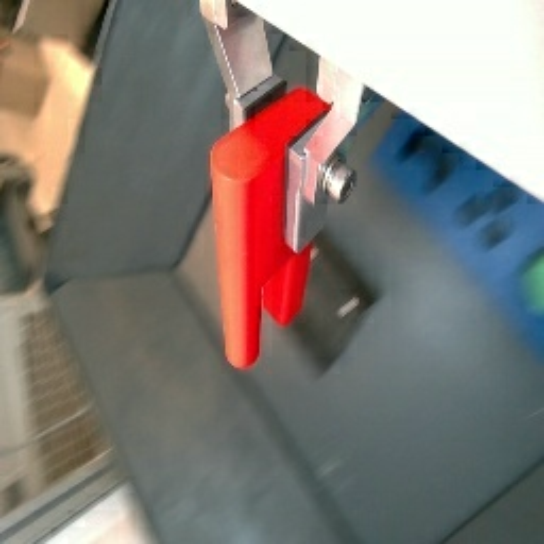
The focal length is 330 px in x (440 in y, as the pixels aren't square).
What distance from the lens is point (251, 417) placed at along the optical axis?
52.0cm

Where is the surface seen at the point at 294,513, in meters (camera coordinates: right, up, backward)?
(0.041, -0.260, -0.473)

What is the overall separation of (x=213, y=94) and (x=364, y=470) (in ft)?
1.51

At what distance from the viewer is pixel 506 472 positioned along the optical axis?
36.8cm

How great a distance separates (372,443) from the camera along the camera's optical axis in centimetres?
44.4

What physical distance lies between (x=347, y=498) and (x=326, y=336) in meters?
0.18

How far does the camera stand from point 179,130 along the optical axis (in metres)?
0.51

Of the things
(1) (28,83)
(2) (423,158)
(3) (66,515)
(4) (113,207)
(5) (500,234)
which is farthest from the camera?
(1) (28,83)

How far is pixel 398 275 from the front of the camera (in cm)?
41.5

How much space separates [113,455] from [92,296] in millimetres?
213

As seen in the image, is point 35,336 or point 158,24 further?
point 35,336

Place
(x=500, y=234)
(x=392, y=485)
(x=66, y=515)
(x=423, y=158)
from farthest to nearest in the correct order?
(x=66, y=515) > (x=392, y=485) > (x=423, y=158) > (x=500, y=234)

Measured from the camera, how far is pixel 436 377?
1.309ft

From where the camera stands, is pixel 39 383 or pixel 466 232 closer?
pixel 466 232

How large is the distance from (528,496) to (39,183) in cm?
192.5

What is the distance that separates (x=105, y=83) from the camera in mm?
477

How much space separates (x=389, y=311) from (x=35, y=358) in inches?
41.45

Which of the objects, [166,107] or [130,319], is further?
[130,319]

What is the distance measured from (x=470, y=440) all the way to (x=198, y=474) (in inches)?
14.29

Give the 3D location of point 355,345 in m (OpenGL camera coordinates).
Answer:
(0.122, -0.075, -0.449)

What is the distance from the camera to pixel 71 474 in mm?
500

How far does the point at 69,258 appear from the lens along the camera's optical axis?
22.91 inches

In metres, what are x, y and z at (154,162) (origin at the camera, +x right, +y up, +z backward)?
(-0.179, 0.131, -0.529)
